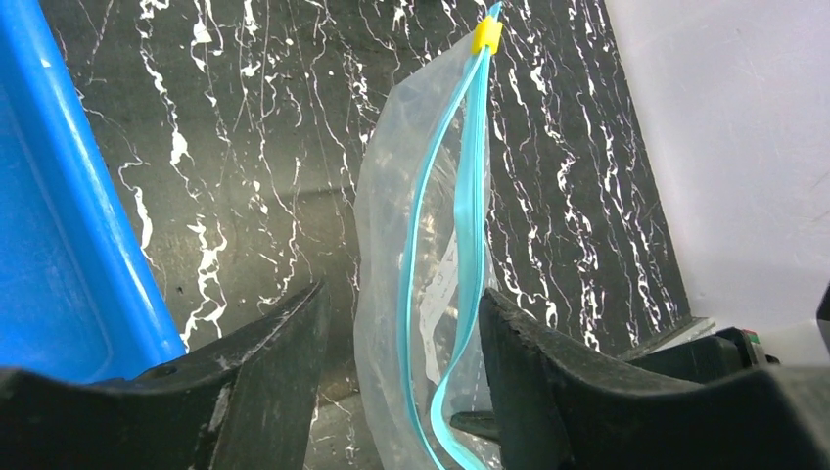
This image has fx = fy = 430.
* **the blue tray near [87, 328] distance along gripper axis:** 5.9cm
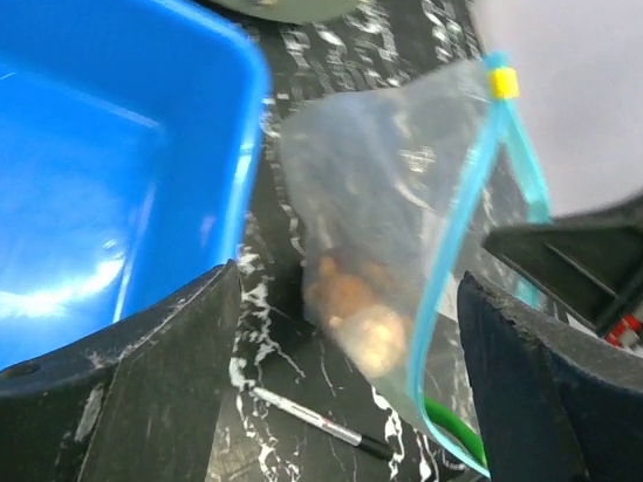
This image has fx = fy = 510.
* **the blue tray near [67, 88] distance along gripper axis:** 26.0cm
